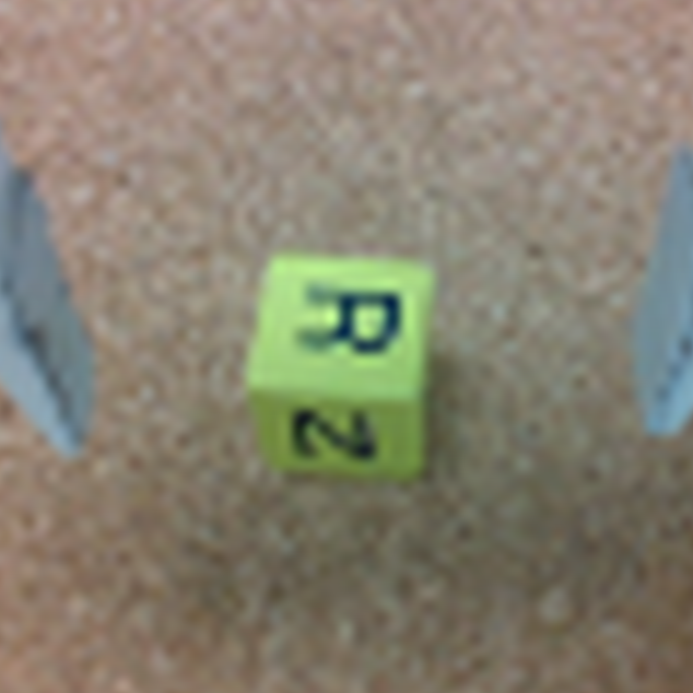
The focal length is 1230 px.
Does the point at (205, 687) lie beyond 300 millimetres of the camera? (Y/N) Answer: N
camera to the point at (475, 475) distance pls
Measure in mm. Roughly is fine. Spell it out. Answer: Two hundred sixty-nine millimetres
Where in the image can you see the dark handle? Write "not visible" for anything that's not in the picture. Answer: not visible
